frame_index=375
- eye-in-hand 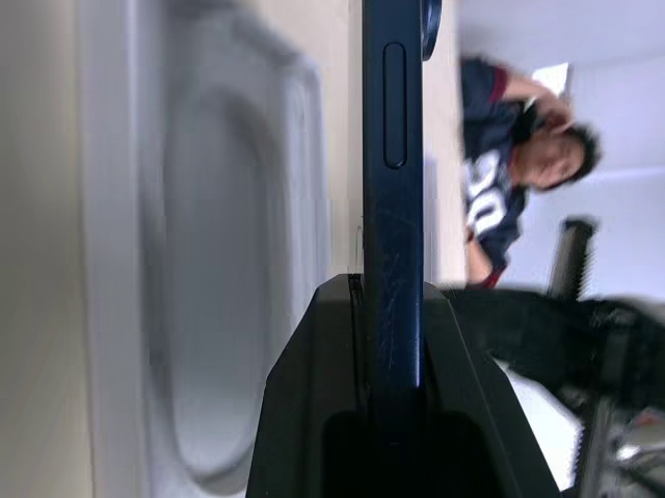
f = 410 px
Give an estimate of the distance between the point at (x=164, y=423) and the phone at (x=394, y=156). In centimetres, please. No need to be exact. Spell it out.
Ten centimetres
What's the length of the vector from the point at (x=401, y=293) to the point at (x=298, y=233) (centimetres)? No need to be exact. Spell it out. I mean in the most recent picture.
Fourteen centimetres
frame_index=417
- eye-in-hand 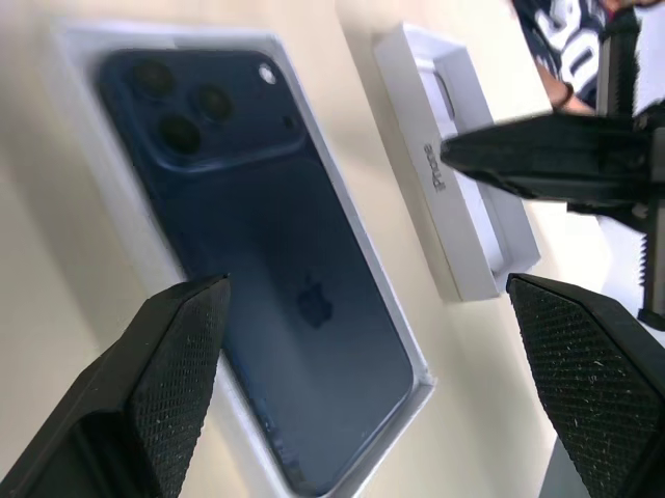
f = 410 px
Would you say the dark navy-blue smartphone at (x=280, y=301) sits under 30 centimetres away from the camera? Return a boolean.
True
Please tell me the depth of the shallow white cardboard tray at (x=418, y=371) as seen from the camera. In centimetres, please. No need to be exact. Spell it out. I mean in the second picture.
Nineteen centimetres
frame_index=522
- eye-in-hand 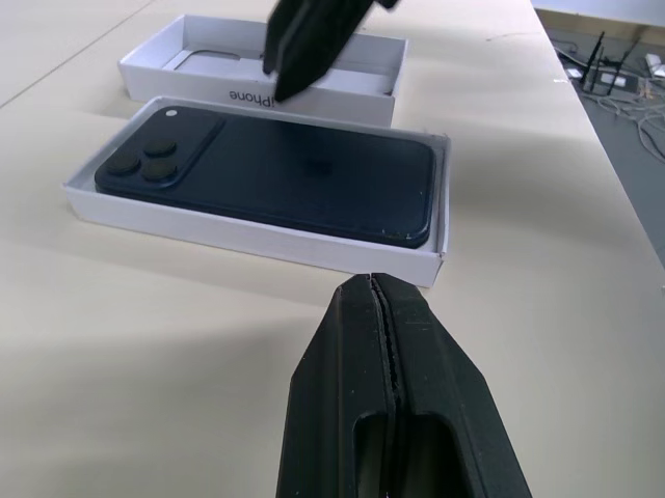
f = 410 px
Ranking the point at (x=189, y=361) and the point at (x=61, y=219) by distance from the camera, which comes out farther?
The point at (x=61, y=219)
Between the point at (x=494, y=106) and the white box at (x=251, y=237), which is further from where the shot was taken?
The point at (x=494, y=106)
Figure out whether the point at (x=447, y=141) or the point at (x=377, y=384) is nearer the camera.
The point at (x=377, y=384)
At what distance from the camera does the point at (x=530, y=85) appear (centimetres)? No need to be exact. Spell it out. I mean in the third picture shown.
Thirty-two centimetres
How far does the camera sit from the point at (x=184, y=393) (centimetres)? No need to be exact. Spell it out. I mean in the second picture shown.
Seven centimetres
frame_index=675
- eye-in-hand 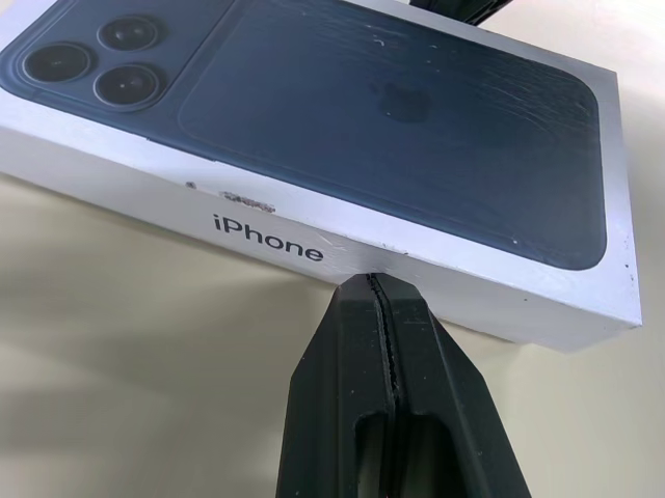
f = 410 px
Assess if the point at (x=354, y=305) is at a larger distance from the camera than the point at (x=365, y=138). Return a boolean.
False
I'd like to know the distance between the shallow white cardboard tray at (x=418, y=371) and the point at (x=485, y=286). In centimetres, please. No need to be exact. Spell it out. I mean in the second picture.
Eleven centimetres
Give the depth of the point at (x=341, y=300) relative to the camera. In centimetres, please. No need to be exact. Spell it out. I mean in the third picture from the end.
Seventeen centimetres
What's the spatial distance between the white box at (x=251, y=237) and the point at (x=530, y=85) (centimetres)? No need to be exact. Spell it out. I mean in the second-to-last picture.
Twenty-seven centimetres
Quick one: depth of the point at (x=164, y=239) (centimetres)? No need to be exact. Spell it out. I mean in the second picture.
Twelve centimetres
